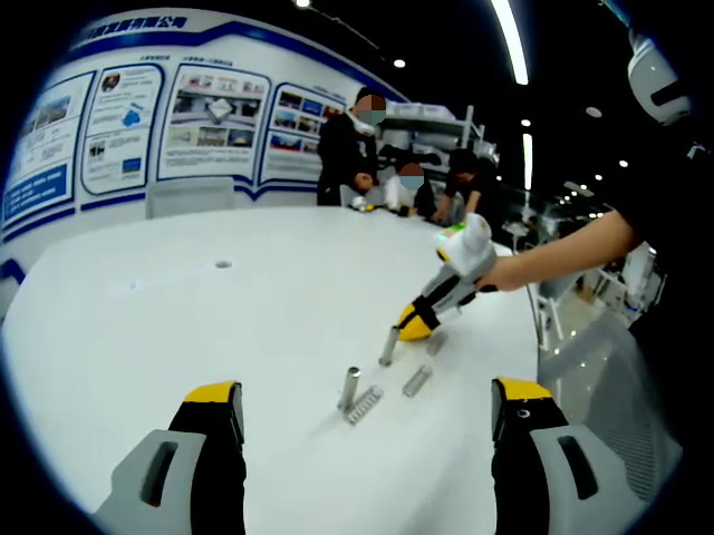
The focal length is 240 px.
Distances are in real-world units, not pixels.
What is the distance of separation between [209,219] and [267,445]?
0.85m

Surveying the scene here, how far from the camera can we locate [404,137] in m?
3.23

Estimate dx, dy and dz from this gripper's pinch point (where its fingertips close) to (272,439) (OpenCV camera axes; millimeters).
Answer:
(-84, 91, 47)

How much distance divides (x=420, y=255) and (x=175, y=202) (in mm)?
991

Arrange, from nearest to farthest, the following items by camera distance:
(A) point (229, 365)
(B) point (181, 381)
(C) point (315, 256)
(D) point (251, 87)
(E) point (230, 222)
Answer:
(B) point (181, 381) < (A) point (229, 365) < (C) point (315, 256) < (E) point (230, 222) < (D) point (251, 87)

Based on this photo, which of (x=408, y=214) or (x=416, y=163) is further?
(x=416, y=163)

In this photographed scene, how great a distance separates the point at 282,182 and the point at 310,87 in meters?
1.11

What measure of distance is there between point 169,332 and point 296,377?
191 mm

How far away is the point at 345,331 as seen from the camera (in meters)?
0.34

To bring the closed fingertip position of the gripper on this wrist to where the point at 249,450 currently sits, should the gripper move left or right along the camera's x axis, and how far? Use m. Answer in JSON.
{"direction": "left", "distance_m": 0.102}

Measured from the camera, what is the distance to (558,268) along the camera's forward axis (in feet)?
0.77

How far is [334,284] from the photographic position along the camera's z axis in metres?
0.47

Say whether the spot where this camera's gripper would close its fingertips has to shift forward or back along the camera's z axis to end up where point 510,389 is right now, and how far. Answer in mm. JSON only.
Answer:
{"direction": "back", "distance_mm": 33}

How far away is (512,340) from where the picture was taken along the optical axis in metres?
0.38

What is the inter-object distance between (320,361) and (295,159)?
2435 millimetres

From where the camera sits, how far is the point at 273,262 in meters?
0.51

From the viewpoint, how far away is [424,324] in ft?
1.04

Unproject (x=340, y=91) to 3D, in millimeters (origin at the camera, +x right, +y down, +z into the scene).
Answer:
(-258, -2121, 2163)

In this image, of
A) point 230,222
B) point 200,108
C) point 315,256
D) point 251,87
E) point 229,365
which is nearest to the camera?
point 229,365

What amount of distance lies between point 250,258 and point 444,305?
42.4 cm

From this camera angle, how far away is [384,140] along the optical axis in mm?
2979

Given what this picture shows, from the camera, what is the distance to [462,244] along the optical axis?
27.8 cm

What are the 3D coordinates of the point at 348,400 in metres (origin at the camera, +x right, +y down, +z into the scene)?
(-0.014, 0.123, 0.206)

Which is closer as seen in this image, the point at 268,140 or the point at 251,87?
the point at 251,87

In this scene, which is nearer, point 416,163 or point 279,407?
point 279,407

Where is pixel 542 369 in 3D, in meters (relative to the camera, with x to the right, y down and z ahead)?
(0.317, 0.169, 0.303)

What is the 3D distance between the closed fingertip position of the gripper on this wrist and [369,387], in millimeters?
153
